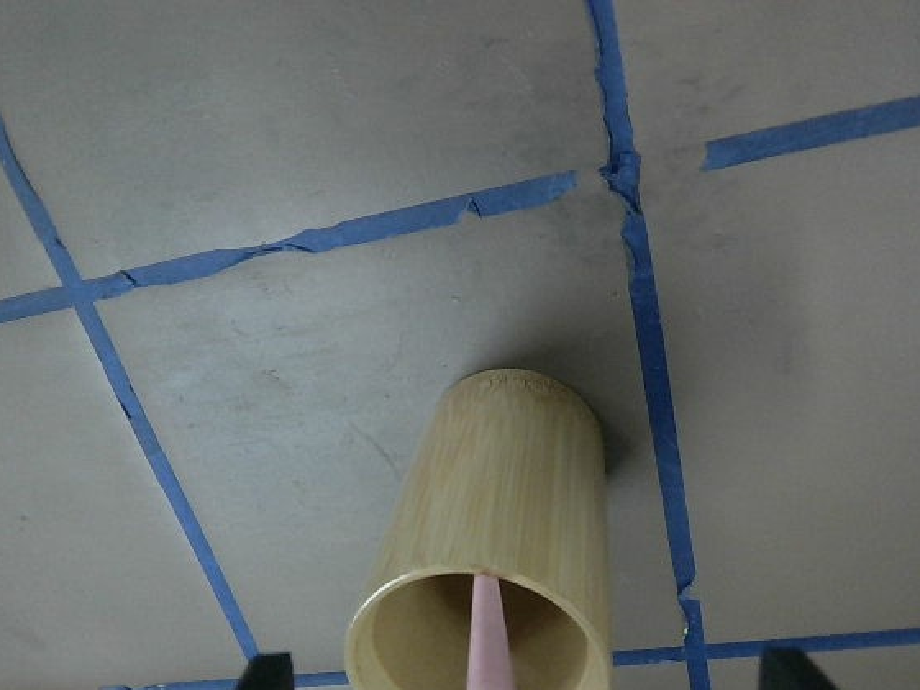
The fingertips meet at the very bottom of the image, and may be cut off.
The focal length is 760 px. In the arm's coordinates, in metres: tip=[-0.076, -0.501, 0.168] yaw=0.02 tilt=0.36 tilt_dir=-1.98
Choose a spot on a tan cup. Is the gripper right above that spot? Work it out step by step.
Tan cup: at (504, 487)
Going straight down, the gripper lands at: (559, 364)
Gap right in the picture ≈ -0.013 m
Gap up in the picture ≈ -0.007 m
Picture right, in the arm's axes = (cos(yaw), sin(yaw)) = (cos(0.02), sin(0.02)) = (1.000, 0.020)
Picture up, in the arm's axes = (-sin(yaw), cos(yaw)) = (-0.020, 1.000)
Move = gap right × picture right + gap up × picture up = -0.013 × (1.000, 0.020) + (-0.007) × (-0.020, 1.000) = (-0.013, -0.007) m
Goal = tip + move = (-0.076, -0.501) + (-0.013, -0.007) = (-0.089, -0.508) m
Length of the move = √((-0.013)² + (-0.007)²) = 0.015 m
Lined up (within 0.02 m)? 0.015 < 0.02, so yes
